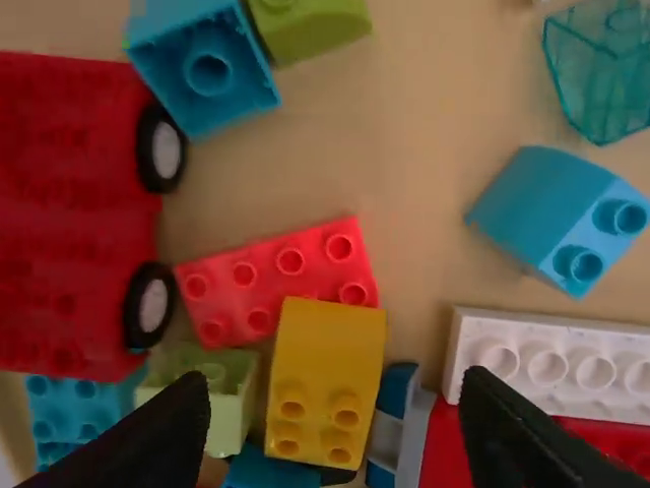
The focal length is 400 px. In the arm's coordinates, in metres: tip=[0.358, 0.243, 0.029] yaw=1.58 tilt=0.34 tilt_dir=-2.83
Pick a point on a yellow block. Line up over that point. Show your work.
Yellow block: at (327, 367)
Going straight down, the gripper lands at: (342, 357)
Gap right in the image ≈ -0.004 m
Gap up in the image ≈ -0.003 m
Image right, in the arm's axes = (cos(yaw), sin(yaw)) = (cos(1.58), sin(1.58)) = (-0.009, 1.000)
Image up, in the arm's axes = (-sin(yaw), cos(yaw)) = (-1.000, -0.009)
Move = gap right × image right + gap up × image up = -0.004 × (-0.009, 1.000) + (-0.003) × (-1.000, -0.009) = (0.003, -0.004) m
New position = tip + move = (0.358, 0.243) + (0.003, -0.004) = (0.361, 0.239) m
Length of the move = √(0.003² + (-0.004)²) = 0.005 m
Lined up before moving (within 0.02 m)? 0.005 < 0.02, so yes
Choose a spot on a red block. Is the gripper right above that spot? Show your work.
Red block: at (279, 276)
Going straight down, the gripper lands at: (342, 357)
Gap right in the image ≈ -0.022 m
Gap up in the image ≈ 0.020 m
Image right, in the arm's axes = (cos(yaw), sin(yaw)) = (cos(1.58), sin(1.58)) = (-0.009, 1.000)
Image up, in the arm's axes = (-sin(yaw), cos(yaw)) = (-1.000, -0.009)
Move = gap right × image right + gap up × image up = -0.022 × (-0.009, 1.000) + 0.020 × (-1.000, -0.009) = (-0.020, -0.022) m
New position = tip + move = (0.358, 0.243) + (-0.020, -0.022) = (0.338, 0.221) m
Length of the move = √((-0.020)² + (-0.022)²) = 0.030 m
Lined up (within 0.02 m)? 0.030 ≥ 0.02, so no
